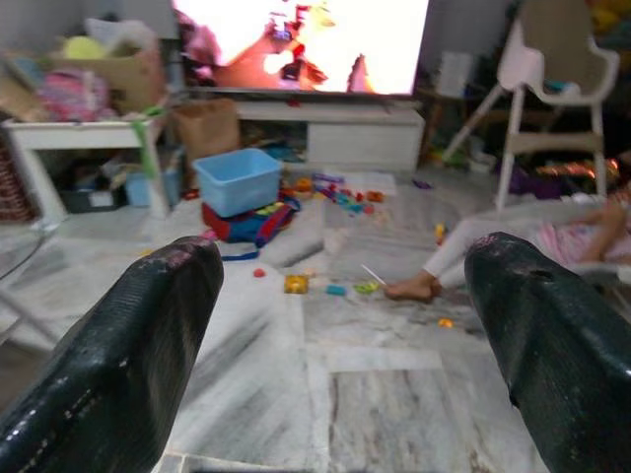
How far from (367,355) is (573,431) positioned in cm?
108.2

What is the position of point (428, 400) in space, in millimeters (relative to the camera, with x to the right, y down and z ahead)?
(274, 413, 997)

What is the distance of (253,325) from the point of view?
1.169 meters

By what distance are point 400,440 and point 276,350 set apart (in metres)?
0.387

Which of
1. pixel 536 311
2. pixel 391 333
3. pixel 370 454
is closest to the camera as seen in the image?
pixel 536 311

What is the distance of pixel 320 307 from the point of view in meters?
1.242

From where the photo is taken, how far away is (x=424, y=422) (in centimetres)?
95.0

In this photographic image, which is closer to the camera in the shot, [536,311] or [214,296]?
[536,311]

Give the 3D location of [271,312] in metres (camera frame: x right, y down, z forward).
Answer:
(-0.140, 0.235, 1.213)

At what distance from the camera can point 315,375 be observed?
40.88 inches

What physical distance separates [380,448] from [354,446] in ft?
0.188

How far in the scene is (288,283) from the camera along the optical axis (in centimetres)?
130.5

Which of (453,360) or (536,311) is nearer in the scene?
(536,311)

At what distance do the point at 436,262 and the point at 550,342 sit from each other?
1.207 m

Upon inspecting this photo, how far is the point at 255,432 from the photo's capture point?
91.2cm

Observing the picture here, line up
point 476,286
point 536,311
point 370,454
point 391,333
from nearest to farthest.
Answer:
point 536,311 → point 476,286 → point 370,454 → point 391,333

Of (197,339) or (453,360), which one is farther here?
(453,360)

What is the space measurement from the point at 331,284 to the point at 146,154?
82.0 centimetres

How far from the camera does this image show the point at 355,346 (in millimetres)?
1124

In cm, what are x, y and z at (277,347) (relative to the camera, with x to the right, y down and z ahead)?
(-11.2, 31.0, 110.8)

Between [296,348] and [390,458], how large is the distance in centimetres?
36.4

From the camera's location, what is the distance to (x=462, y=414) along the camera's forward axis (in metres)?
0.972

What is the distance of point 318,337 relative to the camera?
1.144 m
